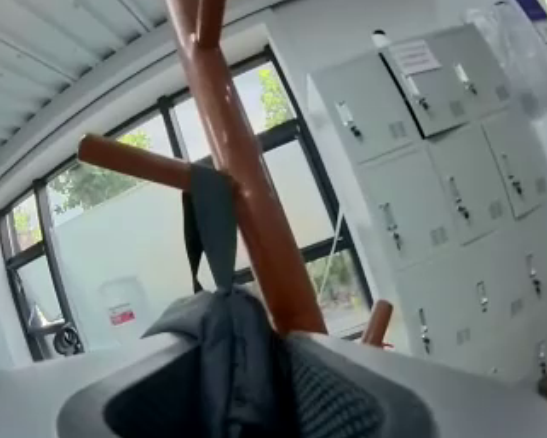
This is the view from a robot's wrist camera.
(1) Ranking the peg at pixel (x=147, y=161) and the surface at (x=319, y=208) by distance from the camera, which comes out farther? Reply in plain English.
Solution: The surface at (x=319, y=208) is further.
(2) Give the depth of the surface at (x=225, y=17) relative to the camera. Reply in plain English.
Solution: That's 4.6 feet.
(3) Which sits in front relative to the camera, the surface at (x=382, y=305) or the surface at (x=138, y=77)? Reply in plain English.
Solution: Pretty sure it's the surface at (x=382, y=305).
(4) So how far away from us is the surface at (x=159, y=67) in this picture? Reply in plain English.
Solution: Its depth is about 5.1 feet.
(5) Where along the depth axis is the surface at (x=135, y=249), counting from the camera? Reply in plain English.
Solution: Close to 6.2 feet.
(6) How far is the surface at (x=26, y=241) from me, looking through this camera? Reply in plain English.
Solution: The depth is 7.1 feet.
